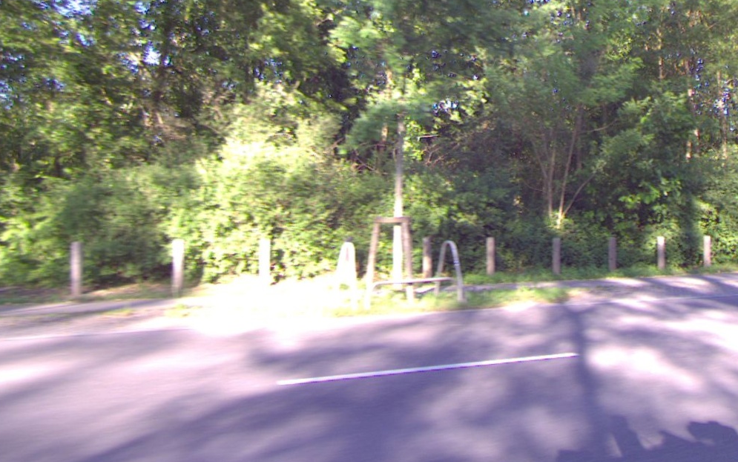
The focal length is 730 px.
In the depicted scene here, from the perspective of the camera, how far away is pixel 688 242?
18251 mm

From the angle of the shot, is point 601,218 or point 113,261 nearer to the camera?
point 113,261

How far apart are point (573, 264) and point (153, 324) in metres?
11.0

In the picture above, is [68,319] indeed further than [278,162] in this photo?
No

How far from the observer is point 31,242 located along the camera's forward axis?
13462 mm

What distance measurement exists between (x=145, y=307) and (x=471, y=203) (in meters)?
7.82

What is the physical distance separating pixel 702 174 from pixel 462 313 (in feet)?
47.2

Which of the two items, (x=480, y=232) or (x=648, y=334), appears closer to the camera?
(x=648, y=334)

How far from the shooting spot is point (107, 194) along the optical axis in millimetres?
13968

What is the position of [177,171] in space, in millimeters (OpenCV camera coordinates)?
(-3753, -1129, 14622)

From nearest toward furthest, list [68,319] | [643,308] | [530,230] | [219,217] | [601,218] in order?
[68,319] → [643,308] → [219,217] → [530,230] → [601,218]

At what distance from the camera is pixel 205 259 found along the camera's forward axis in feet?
47.0

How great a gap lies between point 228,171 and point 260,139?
4.36ft

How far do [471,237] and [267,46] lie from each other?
21.3ft

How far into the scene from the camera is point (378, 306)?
10041 millimetres

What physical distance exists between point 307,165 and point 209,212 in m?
2.30

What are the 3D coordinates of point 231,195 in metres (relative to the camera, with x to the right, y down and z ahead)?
(-2.63, -0.66, 14.17)

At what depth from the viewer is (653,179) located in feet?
59.5

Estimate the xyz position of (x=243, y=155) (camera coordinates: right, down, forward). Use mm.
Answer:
(-2509, -1477, 14855)

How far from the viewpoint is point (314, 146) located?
16.0 m

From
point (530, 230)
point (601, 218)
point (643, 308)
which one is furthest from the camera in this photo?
point (601, 218)

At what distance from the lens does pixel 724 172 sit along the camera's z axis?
64.9 feet

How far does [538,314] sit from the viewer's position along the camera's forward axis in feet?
31.3
